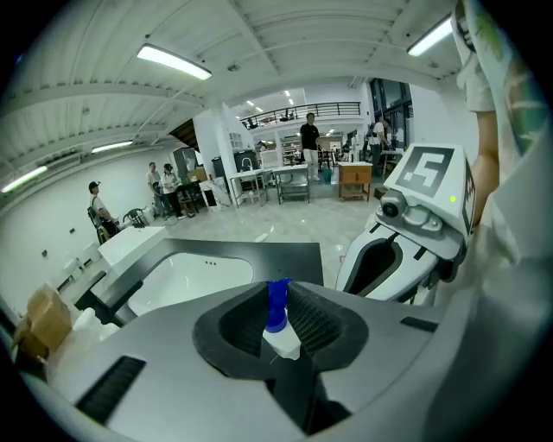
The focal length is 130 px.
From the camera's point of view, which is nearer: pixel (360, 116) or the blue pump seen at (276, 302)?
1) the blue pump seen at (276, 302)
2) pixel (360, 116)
1
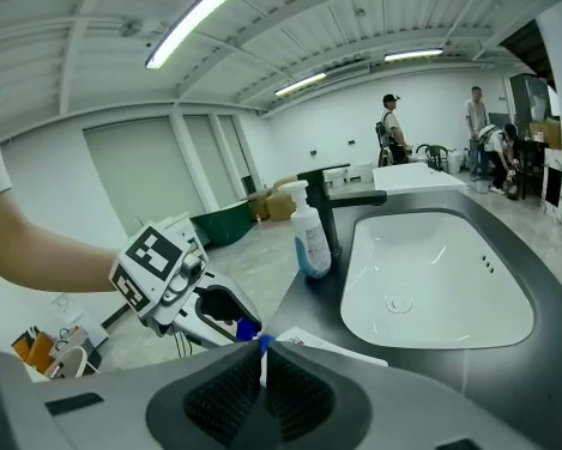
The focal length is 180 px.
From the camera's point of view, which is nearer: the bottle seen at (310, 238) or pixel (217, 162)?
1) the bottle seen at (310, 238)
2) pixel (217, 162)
1
